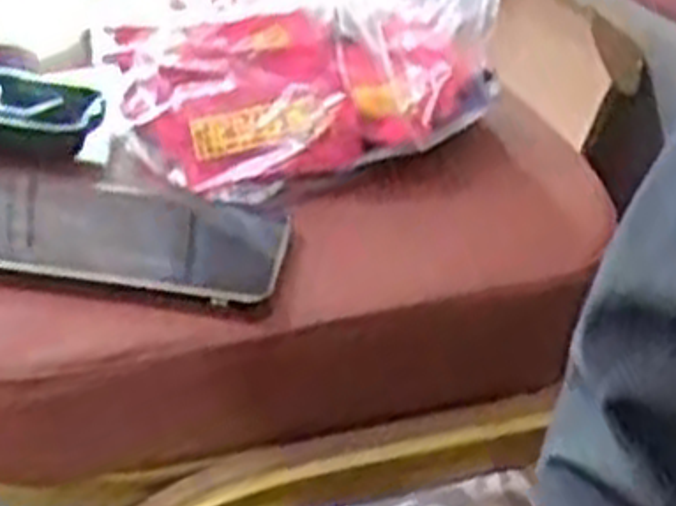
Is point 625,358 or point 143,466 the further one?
point 143,466

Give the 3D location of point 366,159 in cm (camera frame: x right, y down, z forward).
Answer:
(1.4, -4.6, 68.6)

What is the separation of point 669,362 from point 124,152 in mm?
404

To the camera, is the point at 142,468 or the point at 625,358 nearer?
the point at 625,358

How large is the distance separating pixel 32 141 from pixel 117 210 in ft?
0.194

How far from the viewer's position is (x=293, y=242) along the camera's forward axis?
649mm

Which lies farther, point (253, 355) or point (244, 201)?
point (244, 201)

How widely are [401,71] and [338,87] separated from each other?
4.0 cm

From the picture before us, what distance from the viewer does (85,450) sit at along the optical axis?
58.3 cm

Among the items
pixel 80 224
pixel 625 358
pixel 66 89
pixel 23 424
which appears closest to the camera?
pixel 625 358

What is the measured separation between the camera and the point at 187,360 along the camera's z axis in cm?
57.7

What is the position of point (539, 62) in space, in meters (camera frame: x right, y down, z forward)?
(0.162, -0.153, 1.110)

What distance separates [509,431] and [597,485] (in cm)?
26.2

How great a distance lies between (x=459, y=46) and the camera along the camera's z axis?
700mm

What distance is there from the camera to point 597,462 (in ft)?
1.249

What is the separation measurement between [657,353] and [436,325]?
0.268 m

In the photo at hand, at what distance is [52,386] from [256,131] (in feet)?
0.584

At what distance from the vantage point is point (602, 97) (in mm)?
1164

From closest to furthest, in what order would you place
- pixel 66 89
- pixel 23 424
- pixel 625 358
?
1. pixel 625 358
2. pixel 23 424
3. pixel 66 89

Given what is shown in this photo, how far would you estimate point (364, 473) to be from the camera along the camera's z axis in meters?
0.625

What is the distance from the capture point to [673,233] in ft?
1.192

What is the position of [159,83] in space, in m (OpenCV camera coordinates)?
(-0.091, -0.087, 0.704)

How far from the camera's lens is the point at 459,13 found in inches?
27.41
